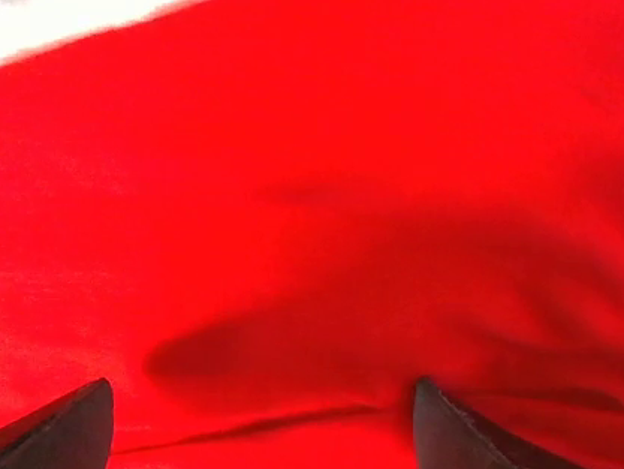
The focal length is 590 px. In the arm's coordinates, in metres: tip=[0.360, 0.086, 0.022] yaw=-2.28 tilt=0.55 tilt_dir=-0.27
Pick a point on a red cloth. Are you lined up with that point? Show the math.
Red cloth: at (294, 195)
Where the gripper would land: (270, 380)
Error right in the image ~ 0.007 m
Error up in the image ~ 0.049 m
Image right, in the arm's axes = (cos(yaw), sin(yaw)) = (cos(-2.28), sin(-2.28)) = (-0.651, -0.759)
Image up, in the arm's axes = (-sin(yaw), cos(yaw)) = (0.759, -0.651)
Move = error right * image right + error up * image up = 0.007 * (-0.651, -0.759) + 0.049 * (0.759, -0.651) = (0.033, -0.037) m
New position = tip + move = (0.360, 0.086) + (0.033, -0.037) = (0.393, 0.049) m
Length of the move = sqrt(0.033**2 + (-0.037)**2) = 0.050 m
Lined up (within 0.02 m)? 0.050 >= 0.02, so no
